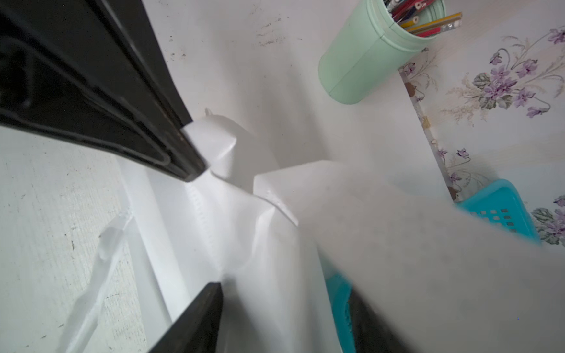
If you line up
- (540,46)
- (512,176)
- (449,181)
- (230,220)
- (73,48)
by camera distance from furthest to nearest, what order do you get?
(449,181) → (512,176) → (540,46) → (230,220) → (73,48)

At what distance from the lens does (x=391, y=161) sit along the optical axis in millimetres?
402

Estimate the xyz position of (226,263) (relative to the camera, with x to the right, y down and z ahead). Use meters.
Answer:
(-0.025, 0.036, 0.097)

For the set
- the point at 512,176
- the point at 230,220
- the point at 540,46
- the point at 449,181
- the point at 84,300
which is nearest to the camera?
the point at 230,220

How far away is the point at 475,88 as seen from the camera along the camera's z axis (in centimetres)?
38.5

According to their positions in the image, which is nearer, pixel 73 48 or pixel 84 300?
pixel 73 48

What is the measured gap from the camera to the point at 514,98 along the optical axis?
13.71 inches

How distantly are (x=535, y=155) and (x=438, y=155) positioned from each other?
139 millimetres

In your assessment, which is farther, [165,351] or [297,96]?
[297,96]

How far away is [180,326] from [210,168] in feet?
0.176

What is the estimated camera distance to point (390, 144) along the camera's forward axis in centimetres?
40.7

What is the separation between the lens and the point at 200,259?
106 mm

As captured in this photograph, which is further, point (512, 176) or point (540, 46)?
point (512, 176)

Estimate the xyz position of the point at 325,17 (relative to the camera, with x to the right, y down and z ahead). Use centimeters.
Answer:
(8.1, -28.2, 40.5)

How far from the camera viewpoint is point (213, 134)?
0.092 metres

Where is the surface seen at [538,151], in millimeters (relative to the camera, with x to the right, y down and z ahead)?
(410, -37, 345)

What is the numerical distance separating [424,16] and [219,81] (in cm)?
29.3

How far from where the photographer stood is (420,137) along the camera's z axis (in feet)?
1.420

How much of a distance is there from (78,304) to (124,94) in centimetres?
29.9

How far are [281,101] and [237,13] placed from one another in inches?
6.11

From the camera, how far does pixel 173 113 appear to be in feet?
0.262

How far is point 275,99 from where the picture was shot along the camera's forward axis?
351 mm
